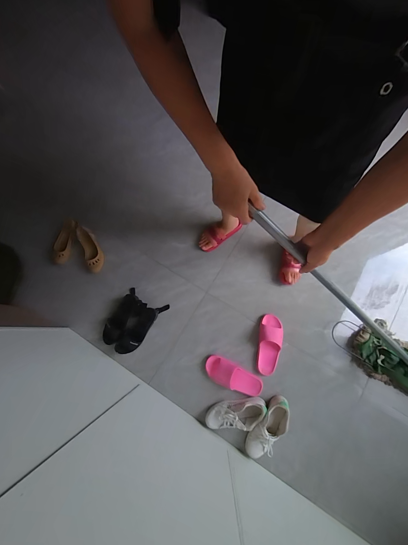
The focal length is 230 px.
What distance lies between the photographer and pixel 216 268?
111.5 centimetres

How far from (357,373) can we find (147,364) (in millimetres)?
927

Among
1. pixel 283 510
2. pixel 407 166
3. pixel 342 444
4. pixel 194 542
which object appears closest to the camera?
pixel 407 166

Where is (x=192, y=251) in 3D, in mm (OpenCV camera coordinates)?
(-59, -104, 1128)

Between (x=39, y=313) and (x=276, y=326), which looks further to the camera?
(x=39, y=313)

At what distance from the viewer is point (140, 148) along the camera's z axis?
1.318 m

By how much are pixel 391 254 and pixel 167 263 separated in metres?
1.118

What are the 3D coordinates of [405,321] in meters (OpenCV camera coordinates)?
(0.912, 0.220, 1.028)

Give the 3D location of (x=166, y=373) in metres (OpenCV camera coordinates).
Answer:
(-0.165, 0.448, 1.003)

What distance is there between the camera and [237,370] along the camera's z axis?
3.144 ft

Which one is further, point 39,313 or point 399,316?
point 39,313

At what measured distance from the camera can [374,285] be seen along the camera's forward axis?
44.17 inches

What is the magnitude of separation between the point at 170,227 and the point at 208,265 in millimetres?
268

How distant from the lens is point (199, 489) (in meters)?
0.819

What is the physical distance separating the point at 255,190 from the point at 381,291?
1032mm

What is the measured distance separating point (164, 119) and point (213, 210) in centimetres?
68.6

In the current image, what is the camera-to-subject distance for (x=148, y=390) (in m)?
0.976

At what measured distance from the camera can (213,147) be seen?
0.394 meters

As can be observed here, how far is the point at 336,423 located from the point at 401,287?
2.235 feet

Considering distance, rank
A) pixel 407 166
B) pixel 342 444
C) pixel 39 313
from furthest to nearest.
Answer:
pixel 39 313
pixel 342 444
pixel 407 166

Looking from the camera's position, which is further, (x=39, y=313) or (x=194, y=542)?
(x=39, y=313)

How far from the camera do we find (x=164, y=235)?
1121 millimetres

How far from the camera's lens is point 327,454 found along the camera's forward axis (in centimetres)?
92.7
